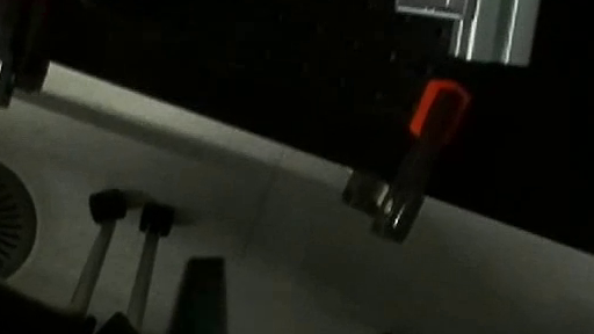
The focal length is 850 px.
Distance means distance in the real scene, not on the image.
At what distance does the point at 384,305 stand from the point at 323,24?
956 mm

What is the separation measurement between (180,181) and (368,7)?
0.868m

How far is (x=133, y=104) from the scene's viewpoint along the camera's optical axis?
1319 mm

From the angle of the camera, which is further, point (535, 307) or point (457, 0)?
point (535, 307)

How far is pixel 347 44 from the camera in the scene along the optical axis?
527 millimetres

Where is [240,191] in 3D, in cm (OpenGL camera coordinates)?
(-8.9, -4.1, -135.9)

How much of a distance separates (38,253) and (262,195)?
0.368m

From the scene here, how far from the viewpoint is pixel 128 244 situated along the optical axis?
1.356 m

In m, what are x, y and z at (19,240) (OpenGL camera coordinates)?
(-0.440, -0.118, -1.354)

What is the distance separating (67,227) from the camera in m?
1.354

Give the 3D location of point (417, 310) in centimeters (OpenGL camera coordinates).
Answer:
(20.3, -24.2, -142.2)

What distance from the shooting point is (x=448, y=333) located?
143.3 cm

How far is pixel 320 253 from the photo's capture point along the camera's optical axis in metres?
1.389

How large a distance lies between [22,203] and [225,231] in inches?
12.61

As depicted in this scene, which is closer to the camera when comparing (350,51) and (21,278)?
(350,51)

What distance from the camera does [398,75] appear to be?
532mm

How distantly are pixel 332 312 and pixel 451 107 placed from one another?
3.068ft

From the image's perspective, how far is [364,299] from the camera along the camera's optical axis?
1411 millimetres

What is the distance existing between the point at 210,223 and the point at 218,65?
85.3 cm

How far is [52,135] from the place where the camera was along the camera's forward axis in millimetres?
1322
